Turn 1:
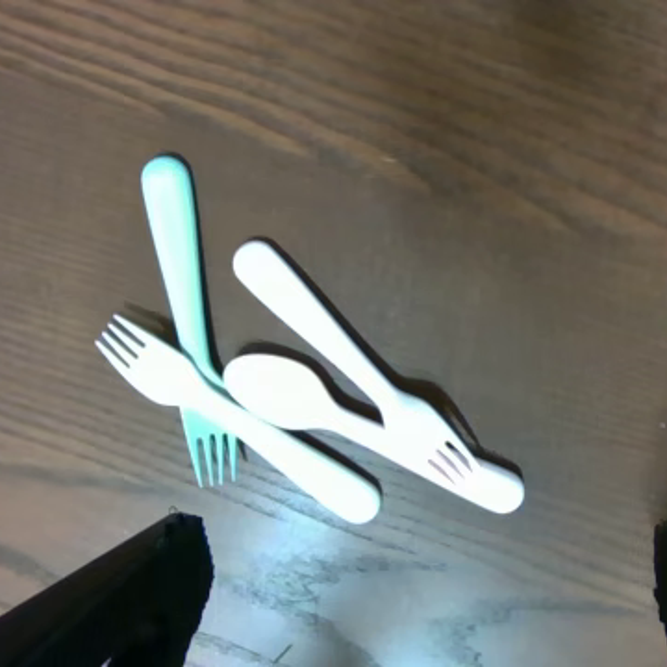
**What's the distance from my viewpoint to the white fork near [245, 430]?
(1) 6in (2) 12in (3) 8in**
(2)

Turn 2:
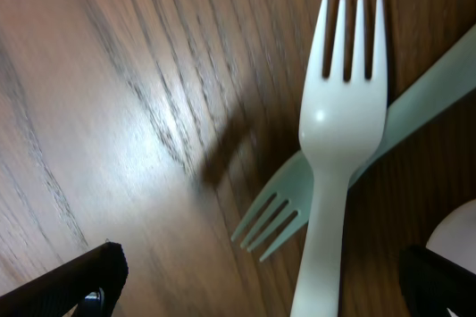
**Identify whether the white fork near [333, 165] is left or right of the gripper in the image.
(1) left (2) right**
(2)

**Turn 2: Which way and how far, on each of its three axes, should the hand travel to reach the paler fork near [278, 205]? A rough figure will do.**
right 0in, then up 0in, then forward 1in

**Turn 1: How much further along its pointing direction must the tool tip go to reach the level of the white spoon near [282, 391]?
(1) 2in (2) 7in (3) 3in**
(2)

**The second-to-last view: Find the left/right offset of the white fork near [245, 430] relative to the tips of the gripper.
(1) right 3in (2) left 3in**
(2)

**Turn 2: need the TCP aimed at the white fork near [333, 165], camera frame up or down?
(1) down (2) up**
(2)

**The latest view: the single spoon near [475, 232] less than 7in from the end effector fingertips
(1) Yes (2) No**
(1)

